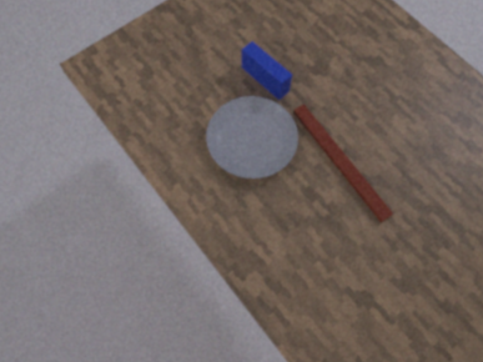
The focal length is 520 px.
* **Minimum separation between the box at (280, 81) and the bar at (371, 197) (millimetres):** 31 mm
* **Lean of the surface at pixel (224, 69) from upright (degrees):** 90 deg
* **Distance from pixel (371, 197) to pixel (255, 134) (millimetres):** 200 mm
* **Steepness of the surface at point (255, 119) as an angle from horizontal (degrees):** 1 deg
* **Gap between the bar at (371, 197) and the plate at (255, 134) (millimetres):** 15 mm
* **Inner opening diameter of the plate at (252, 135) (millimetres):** 139 mm
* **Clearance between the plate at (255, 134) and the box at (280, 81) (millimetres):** 16 mm
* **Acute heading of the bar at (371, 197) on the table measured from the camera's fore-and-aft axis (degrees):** 35 deg
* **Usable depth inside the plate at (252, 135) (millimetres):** 13 mm
